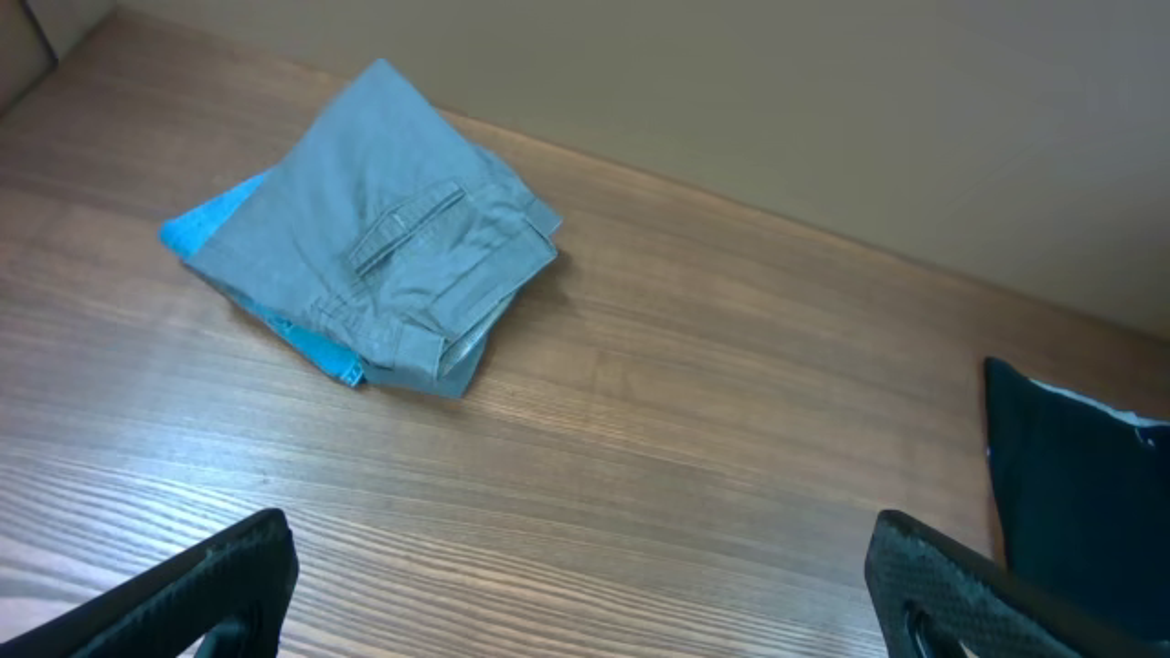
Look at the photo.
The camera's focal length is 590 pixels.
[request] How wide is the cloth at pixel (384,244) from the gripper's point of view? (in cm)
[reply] 23.1 centimeters
